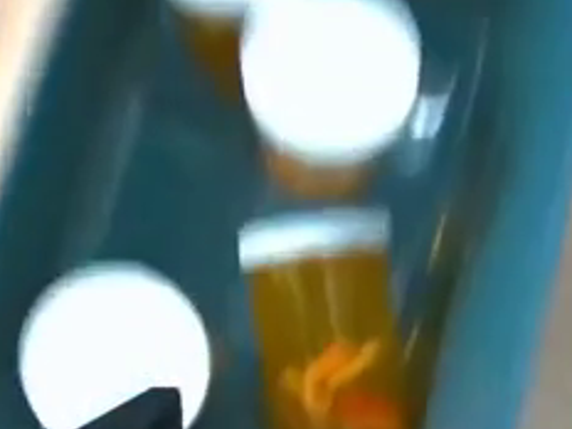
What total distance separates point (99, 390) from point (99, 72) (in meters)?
0.110

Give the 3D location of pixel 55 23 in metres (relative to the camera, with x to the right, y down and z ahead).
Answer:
(-0.063, -0.052, 0.227)

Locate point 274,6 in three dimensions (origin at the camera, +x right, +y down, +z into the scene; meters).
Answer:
(-0.002, -0.052, 0.206)

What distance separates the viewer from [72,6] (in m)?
0.233

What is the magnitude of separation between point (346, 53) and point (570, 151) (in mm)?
59

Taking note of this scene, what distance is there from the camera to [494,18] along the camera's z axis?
26.0 centimetres

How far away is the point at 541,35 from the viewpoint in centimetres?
22.9

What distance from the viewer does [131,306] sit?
7.48 inches

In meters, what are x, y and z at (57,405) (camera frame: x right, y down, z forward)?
(-0.054, 0.045, 0.188)

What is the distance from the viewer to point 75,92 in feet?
0.801

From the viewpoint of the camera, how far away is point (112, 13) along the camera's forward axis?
0.823 feet

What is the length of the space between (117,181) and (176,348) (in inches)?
3.54

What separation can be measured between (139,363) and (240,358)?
6.5 centimetres

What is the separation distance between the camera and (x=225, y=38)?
0.737 feet

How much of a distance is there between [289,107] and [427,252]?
83mm

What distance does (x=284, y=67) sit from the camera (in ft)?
0.661

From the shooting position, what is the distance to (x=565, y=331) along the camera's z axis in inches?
10.05
